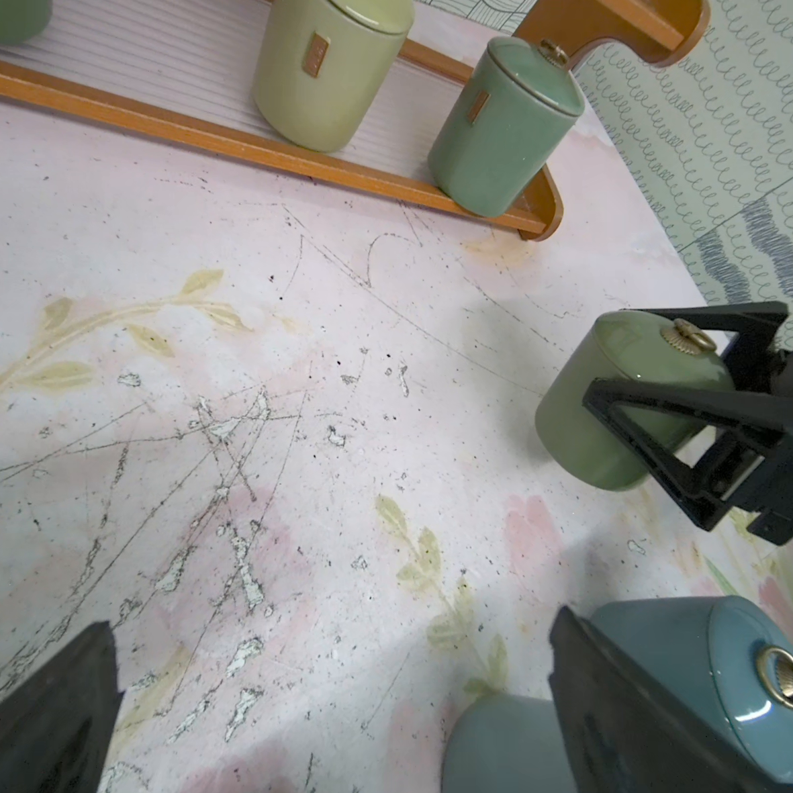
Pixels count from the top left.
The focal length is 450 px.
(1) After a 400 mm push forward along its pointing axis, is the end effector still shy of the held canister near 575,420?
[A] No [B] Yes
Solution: A
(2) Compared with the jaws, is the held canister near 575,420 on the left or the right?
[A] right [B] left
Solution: A
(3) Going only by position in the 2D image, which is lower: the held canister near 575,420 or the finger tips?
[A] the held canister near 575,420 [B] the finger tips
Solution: B
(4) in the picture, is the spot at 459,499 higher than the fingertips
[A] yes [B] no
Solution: A
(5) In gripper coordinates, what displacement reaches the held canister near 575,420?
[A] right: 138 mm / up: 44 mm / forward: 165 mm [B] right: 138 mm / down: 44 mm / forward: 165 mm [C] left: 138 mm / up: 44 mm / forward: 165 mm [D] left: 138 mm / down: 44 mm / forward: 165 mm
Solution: B
